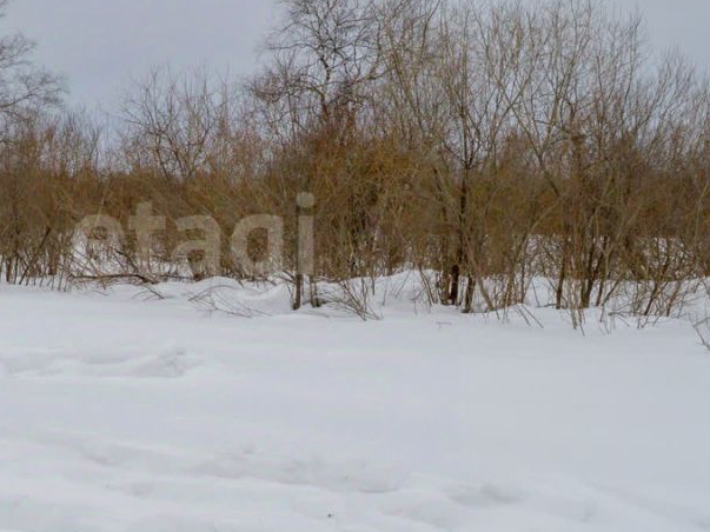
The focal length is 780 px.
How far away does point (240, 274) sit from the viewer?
32.9 ft

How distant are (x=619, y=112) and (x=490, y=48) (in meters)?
1.52

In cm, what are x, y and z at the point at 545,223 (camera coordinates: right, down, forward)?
(196, -46, 881)

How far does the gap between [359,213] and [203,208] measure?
85.8 inches

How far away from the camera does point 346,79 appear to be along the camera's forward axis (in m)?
18.8

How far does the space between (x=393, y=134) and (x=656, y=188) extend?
2742 mm

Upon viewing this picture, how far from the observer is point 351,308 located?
8.62 metres

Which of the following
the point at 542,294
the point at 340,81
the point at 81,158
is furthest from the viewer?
the point at 340,81

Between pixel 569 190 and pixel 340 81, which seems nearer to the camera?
pixel 569 190

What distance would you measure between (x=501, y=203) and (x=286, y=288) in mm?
2568

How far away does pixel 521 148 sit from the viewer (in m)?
9.09

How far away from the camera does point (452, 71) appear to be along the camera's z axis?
905 cm

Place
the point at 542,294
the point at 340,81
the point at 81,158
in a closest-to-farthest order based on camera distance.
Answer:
the point at 542,294 < the point at 81,158 < the point at 340,81

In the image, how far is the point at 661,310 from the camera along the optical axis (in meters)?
8.81

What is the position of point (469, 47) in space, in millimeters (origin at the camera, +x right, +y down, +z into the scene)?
(1245, -2469, 9144)

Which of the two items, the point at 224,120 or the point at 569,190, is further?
the point at 224,120

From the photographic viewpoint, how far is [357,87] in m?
13.0

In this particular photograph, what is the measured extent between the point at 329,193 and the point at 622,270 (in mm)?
3138

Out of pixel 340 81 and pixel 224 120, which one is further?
pixel 340 81

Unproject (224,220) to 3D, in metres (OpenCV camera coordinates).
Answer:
(-1.64, -0.57, 9.67)

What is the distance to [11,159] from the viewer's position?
10.7 metres

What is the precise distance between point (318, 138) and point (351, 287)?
5.68 ft

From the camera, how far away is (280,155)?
352 inches
